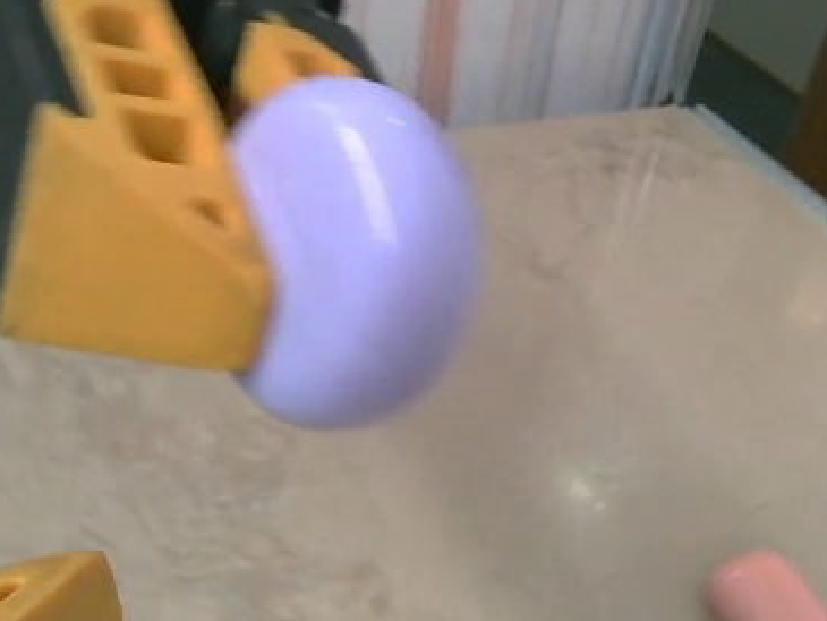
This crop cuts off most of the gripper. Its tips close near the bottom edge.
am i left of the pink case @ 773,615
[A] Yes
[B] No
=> [A]
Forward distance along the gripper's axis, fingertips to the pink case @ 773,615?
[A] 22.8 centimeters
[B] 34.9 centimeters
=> [A]
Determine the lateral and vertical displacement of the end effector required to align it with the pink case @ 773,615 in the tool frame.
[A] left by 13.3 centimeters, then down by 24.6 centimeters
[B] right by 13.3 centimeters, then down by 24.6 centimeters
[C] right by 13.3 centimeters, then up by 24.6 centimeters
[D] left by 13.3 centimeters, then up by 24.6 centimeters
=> [B]
